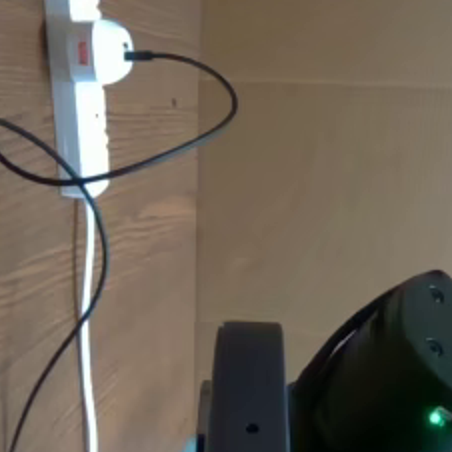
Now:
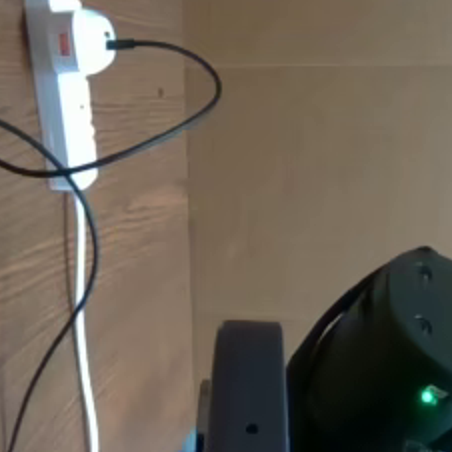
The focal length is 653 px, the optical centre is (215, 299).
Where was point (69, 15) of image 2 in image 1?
[88, 24]
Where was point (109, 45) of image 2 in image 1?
[126, 55]
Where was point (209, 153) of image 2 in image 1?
[219, 164]
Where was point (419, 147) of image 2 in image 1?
[428, 168]
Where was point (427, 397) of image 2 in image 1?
[435, 418]
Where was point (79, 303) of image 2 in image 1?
[85, 310]
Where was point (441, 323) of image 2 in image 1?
[450, 352]
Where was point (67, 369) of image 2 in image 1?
[70, 375]
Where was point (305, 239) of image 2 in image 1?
[311, 254]
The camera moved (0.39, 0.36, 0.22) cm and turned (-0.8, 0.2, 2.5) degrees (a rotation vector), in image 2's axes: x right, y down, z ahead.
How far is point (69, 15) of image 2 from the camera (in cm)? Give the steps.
Match in image 1: (88, 24)
Lens distortion: small
With the camera's turn undone = (88, 24) rotated by (0.8, -0.2, -2.5) degrees = (73, 19)
Parallax in x = 73 − 69 = 4 px, too small to triangulate
Depth ≈ 51.6 cm
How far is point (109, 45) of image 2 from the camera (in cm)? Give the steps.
Match in image 1: (126, 55)
Lens distortion: small
With the camera's turn undone = (126, 55) rotated by (0.8, -0.2, -2.5) degrees = (112, 49)
Parallax in y = 49 − 45 = 4 px, too small to triangulate
Depth ≈ 54.9 cm
